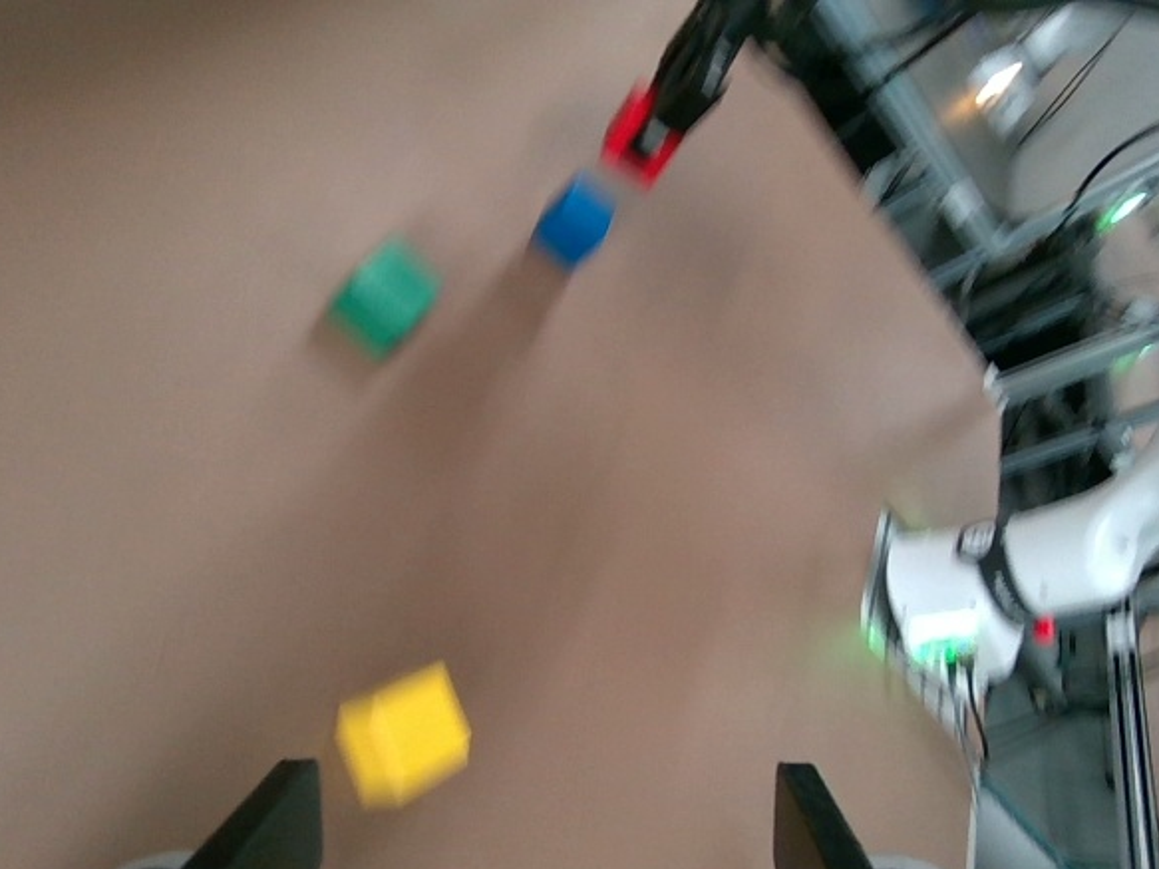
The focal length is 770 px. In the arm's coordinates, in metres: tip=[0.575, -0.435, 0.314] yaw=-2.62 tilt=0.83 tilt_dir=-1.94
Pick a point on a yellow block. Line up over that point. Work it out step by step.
Yellow block: at (402, 734)
Spot straight below the gripper: (177, 797)
Gap right in the image ≈ 0.101 m
Gap up in the image ≈ 0.033 m
Image right, in the arm's axes = (cos(yaw), sin(yaw)) = (cos(-2.62), sin(-2.62)) = (-0.867, -0.498)
Image up, in the arm's axes = (-sin(yaw), cos(yaw)) = (0.498, -0.867)
Move = gap right * image right + gap up * image up = 0.101 * (-0.867, -0.498) + 0.033 * (0.498, -0.867) = (-0.071, -0.079) m
Target = tip + move = (0.575, -0.435) + (-0.071, -0.079) = (0.504, -0.514) m
Length of the move = sqrt((-0.071)^2 + (-0.079)^2) = 0.106 m
Lined up already (within 0.02 m)? 0.106 >= 0.02, so no
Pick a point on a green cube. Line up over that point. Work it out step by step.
Green cube: at (384, 299)
Spot straight below the gripper: (177, 797)
Gap right in the image ≈ 0.063 m
Gap up in the image ≈ 0.311 m
Image right, in the arm's axes = (cos(yaw), sin(yaw)) = (cos(-2.62), sin(-2.62)) = (-0.867, -0.498)
Image up, in the arm's axes = (-sin(yaw), cos(yaw)) = (0.498, -0.867)
Move = gap right * image right + gap up * image up = 0.063 * (-0.867, -0.498) + 0.311 * (0.498, -0.867) = (0.100, -0.301) m
Target = tip + move = (0.575, -0.435) + (0.100, -0.301) = (0.675, -0.736) m
Length of the move = sqrt(0.100^2 + (-0.301)^2) = 0.317 m
Lined up already (within 0.02 m)? 0.317 >= 0.02, so no
